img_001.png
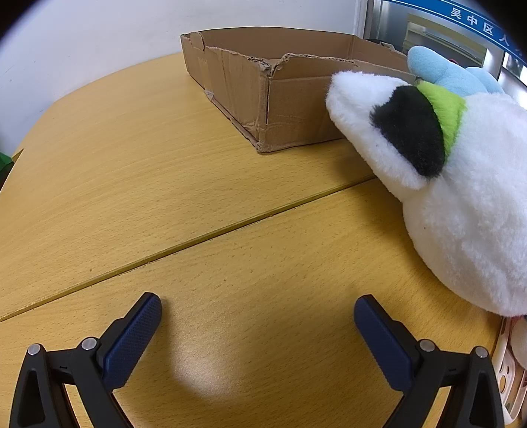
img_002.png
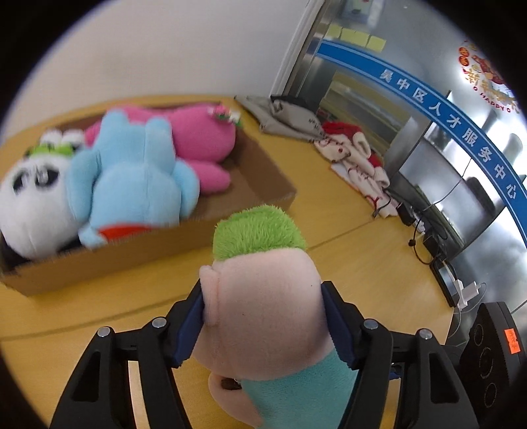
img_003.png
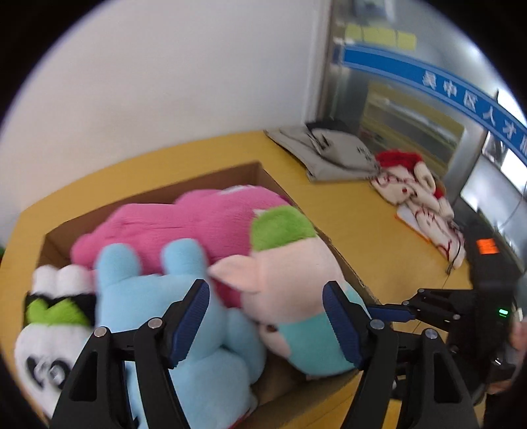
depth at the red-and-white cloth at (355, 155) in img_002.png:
54.0 centimetres
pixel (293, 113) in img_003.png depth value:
73.7 centimetres
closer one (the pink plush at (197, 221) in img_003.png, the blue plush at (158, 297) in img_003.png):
the blue plush
